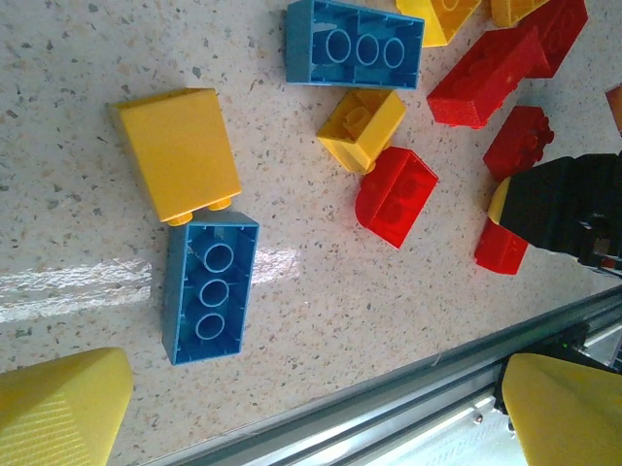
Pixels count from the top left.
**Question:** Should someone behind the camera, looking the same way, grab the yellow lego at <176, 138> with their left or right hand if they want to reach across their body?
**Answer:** right

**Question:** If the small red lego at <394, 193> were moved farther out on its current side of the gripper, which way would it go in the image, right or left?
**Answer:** right

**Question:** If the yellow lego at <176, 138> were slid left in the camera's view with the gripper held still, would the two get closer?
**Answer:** no

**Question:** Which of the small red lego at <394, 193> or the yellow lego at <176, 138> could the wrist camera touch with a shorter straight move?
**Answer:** the yellow lego

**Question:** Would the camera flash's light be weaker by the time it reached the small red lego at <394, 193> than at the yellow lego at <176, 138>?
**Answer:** yes

